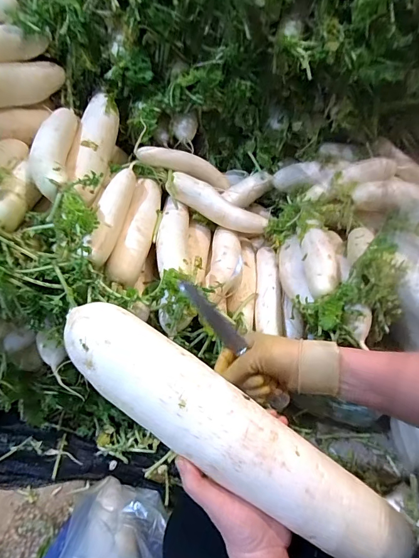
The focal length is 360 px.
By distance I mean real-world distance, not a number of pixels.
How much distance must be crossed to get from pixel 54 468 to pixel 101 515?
331 mm

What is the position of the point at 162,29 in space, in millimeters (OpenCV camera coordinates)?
(-100, -535, 760)

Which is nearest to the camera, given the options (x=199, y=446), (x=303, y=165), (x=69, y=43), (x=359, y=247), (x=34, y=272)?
(x=199, y=446)

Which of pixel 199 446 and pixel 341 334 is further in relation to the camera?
pixel 341 334

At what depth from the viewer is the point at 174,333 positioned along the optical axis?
675mm

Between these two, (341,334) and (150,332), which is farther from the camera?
(341,334)

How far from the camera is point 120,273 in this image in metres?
0.660

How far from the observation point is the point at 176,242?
70.6cm

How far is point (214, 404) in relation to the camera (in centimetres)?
31.4

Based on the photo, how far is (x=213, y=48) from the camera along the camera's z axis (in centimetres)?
78.0

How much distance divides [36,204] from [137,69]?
38.7cm

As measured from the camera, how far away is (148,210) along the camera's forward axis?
0.759 meters

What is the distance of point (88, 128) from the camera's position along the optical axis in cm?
75.0

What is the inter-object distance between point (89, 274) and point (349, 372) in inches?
16.75

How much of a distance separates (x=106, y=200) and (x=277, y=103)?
497 mm

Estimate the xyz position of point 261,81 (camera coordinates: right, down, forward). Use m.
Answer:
(0.123, -0.471, 0.846)

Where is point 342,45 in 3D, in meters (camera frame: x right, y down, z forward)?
(0.263, -0.463, 0.704)

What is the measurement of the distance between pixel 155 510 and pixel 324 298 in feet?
1.534

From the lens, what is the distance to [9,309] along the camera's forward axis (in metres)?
0.620

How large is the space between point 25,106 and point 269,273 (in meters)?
0.621

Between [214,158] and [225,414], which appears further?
[214,158]

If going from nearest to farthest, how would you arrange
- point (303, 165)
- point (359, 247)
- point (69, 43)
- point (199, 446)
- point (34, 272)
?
point (199, 446)
point (34, 272)
point (359, 247)
point (69, 43)
point (303, 165)

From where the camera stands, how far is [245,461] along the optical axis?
304mm
